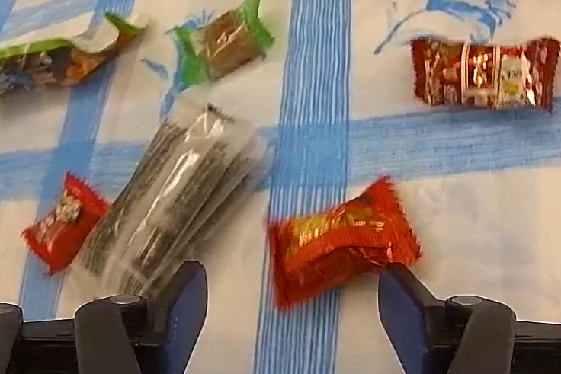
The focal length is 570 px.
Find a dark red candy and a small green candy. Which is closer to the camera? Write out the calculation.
Dark red candy: at (484, 72), depth ≈ 18.2 cm
Small green candy: at (224, 46), depth ≈ 23.7 cm
Comparison: 18.2 < 23.7
Closer to the camera: dark red candy
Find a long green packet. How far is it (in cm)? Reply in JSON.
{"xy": [40, 68], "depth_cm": 26.8}
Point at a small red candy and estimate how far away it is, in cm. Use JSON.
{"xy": [63, 229], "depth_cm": 21.6}
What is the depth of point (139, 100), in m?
0.258
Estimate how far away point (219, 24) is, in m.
0.243
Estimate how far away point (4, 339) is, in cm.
7.6
